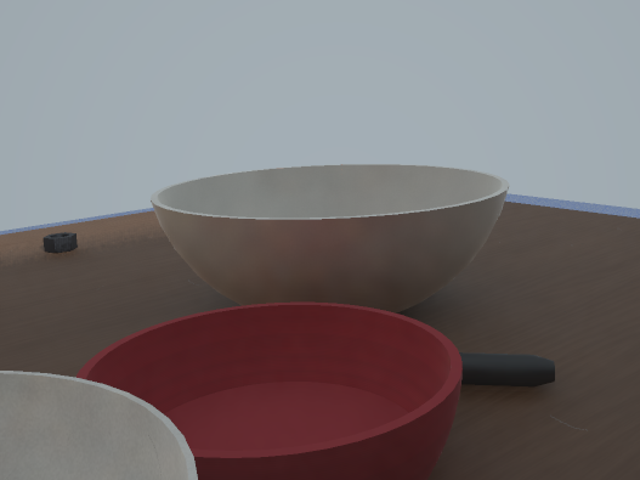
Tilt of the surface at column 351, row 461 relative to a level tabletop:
83 degrees
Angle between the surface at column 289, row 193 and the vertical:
24 degrees
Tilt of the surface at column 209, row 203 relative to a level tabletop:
67 degrees
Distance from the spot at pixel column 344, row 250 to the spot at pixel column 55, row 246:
11.5 inches
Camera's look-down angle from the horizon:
13 degrees
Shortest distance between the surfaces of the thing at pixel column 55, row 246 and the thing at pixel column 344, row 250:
5.8 inches
